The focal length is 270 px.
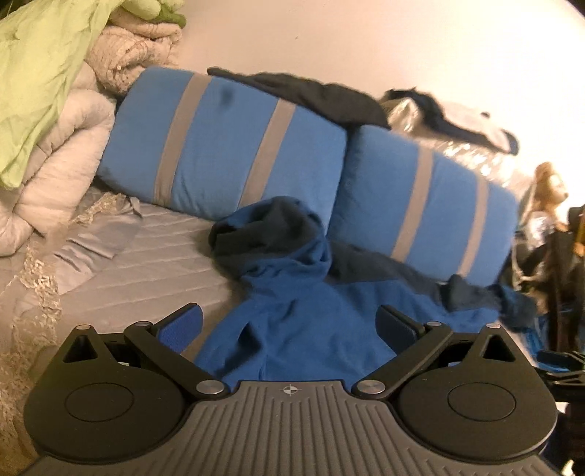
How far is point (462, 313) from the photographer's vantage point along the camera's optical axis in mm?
487

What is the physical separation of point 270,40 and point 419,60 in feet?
1.768

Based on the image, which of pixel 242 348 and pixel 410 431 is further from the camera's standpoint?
pixel 242 348

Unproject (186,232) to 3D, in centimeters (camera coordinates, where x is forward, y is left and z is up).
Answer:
(54.1, 22.1, 2.6)

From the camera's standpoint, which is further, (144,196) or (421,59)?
(421,59)

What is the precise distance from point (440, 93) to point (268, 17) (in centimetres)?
67.5

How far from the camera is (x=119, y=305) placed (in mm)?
320

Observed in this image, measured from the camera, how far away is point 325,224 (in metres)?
0.639

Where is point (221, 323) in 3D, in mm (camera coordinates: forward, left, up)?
(302, 83, -92)

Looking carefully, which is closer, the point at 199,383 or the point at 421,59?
the point at 199,383

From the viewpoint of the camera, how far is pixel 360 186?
0.610m

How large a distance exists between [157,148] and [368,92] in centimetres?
70.3

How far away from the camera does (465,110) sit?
0.621 m

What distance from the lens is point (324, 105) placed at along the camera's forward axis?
603 millimetres

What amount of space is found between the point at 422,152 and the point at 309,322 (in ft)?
1.705

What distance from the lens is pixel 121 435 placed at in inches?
1.49

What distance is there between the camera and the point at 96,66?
1.313ft

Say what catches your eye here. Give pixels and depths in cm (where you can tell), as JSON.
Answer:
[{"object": "blue hoodie", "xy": [293, 315], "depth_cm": 38.1}, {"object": "green sheet", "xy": [44, 73]}, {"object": "grey quilt", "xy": [146, 264], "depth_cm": 41.8}]
